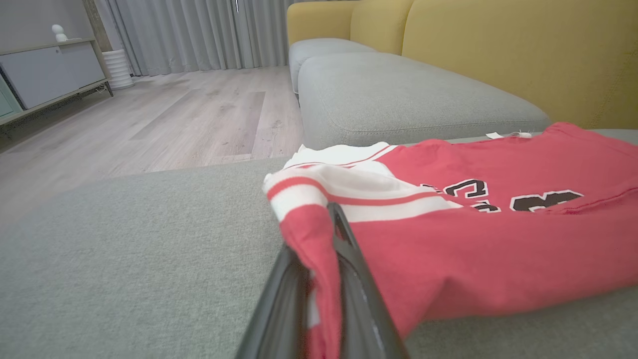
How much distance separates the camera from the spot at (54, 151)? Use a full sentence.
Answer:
The camera sees the spot at (54, 151) at a depth of 126.6 centimeters.
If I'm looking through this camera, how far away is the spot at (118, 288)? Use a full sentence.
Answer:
As far as I can tell, the spot at (118, 288) is 16.4 centimeters from the camera.
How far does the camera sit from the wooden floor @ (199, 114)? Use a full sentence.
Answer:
The distance from the camera to the wooden floor @ (199, 114) is 165.8 centimeters.
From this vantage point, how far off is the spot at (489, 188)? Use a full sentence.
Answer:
The depth of the spot at (489, 188) is 22.4 centimeters.
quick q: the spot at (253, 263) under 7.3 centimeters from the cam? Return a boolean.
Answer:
false
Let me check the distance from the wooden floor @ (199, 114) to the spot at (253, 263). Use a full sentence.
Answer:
The segment joining the wooden floor @ (199, 114) and the spot at (253, 263) has a length of 176.7 centimeters.
